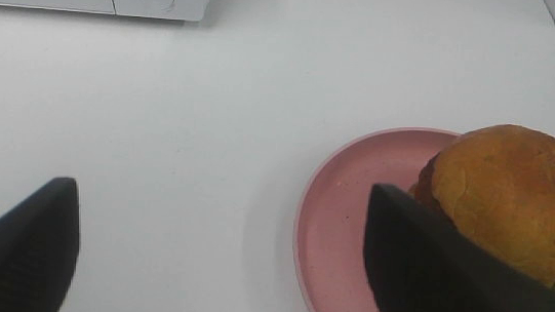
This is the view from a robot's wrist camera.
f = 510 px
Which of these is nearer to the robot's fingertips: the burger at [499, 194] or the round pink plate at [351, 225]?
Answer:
The burger.
